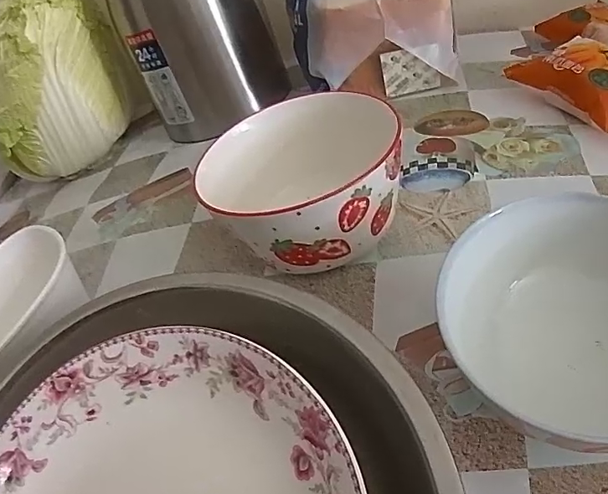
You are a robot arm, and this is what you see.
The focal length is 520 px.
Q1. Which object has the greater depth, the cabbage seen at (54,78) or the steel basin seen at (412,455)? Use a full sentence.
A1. Between the cabbage seen at (54,78) and the steel basin seen at (412,455), the greater distance from the camera belongs to the cabbage.

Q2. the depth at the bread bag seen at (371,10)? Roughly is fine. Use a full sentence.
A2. The estimated depth of the bread bag seen at (371,10) from the camera is 34 cm.

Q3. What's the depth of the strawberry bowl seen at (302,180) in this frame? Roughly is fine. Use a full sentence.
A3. The distance between the camera and the strawberry bowl seen at (302,180) comes out to 33 cm.

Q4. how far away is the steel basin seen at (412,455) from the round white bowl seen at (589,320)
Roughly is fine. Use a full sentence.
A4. The straight-line distance between the round white bowl seen at (589,320) and the steel basin seen at (412,455) is 11 cm.

